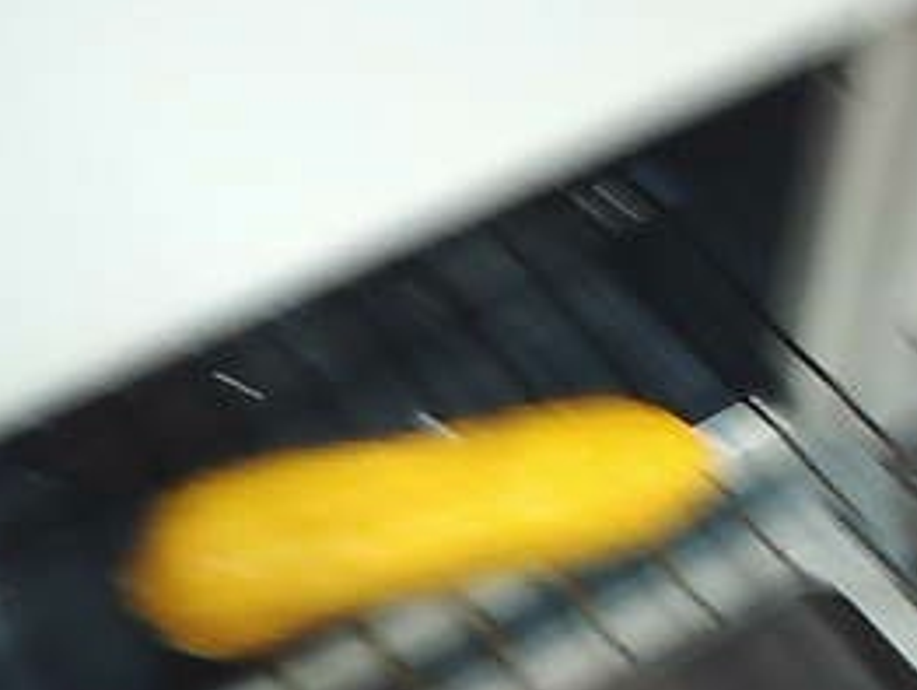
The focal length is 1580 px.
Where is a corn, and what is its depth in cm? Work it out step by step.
Pixel: (425, 516)
Edge pixels: (129, 591), (703, 434)
Size in the image = sqrt((703 - 129)^2 + (591 - 434)^2) = 595 px
Actual size: about 13.7 cm
Distance from the camera = focal length * actual size / size in the image = 1580 * 13.7 / 595 = 36.4 cm
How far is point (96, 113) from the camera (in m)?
0.314
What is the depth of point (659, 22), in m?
0.310
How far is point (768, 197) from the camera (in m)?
0.390
